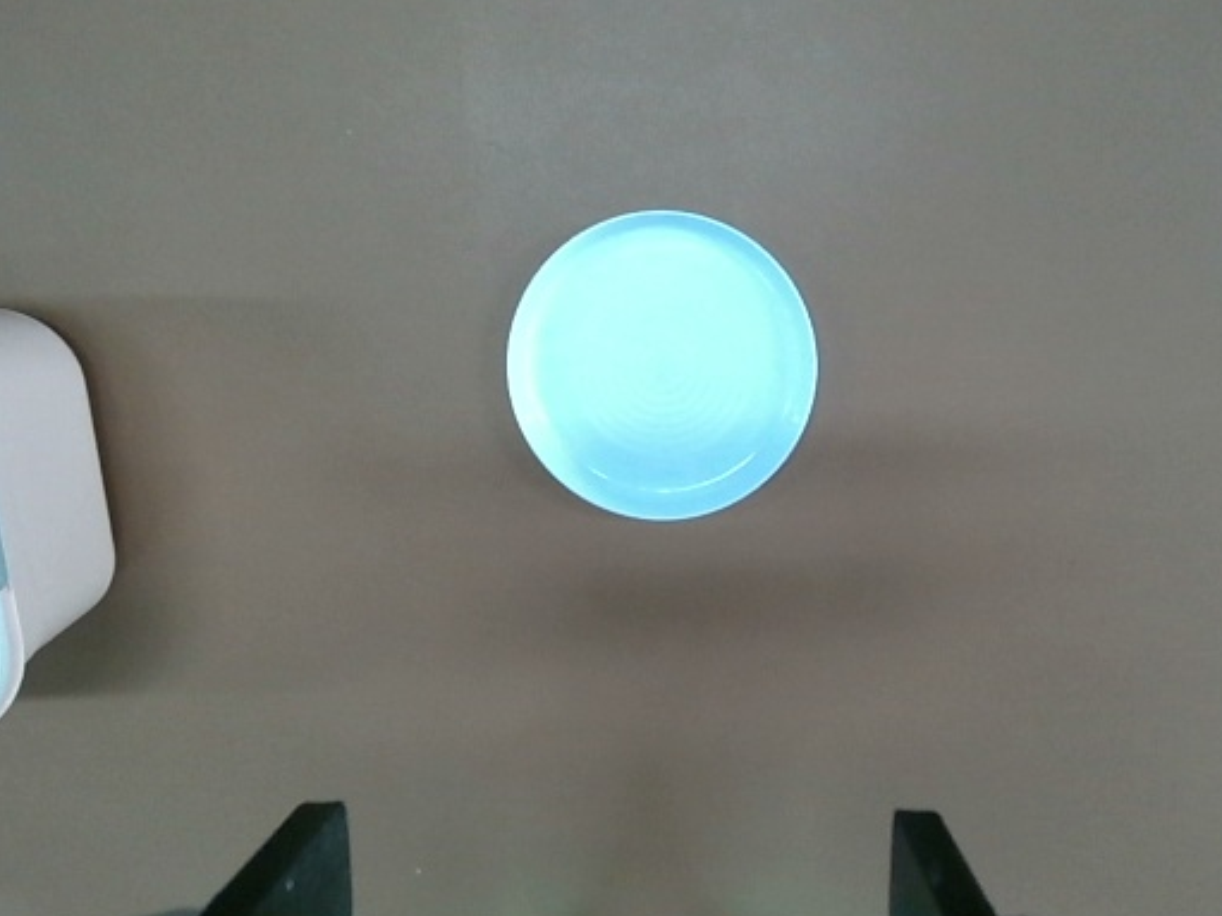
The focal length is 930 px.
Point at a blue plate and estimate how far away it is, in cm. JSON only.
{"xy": [661, 340], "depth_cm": 56.1}
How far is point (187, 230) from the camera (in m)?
0.54
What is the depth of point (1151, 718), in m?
0.64
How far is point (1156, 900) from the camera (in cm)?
67.7
